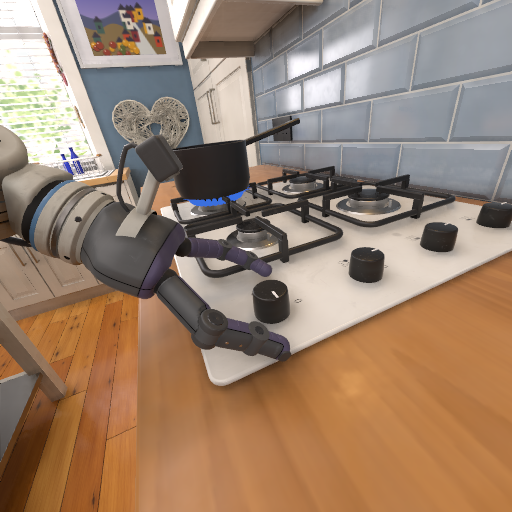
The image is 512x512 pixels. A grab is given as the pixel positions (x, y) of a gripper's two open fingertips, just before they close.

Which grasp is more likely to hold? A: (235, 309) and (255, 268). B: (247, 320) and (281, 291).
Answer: B

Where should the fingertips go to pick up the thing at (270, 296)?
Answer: [[243, 310], [300, 304]]

